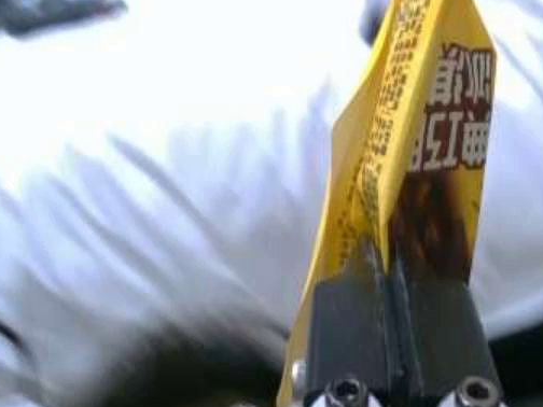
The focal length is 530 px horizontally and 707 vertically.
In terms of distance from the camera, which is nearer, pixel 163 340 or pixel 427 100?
pixel 427 100

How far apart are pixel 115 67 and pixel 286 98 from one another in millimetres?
245

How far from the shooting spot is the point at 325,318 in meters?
0.112

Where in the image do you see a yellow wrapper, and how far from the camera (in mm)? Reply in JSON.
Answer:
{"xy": [419, 138], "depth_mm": 124}

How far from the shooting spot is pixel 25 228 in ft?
1.947

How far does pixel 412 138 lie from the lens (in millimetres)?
122

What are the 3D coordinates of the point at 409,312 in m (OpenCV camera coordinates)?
(0.030, 0.017, 0.109)

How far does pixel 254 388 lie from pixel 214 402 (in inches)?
2.15

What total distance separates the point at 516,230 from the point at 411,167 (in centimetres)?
36.0

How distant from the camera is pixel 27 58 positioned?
2.467 feet

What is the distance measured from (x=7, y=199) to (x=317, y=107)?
0.340 meters

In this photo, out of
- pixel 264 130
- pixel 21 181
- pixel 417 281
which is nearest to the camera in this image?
pixel 417 281

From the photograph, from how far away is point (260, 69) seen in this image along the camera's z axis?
548mm

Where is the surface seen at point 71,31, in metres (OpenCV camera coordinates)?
(-0.278, -0.180, 0.798)

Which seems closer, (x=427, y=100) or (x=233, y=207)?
(x=427, y=100)

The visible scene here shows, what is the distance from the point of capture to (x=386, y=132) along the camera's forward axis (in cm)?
12.9

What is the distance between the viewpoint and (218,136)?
528mm

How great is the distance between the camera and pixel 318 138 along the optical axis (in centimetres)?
49.0
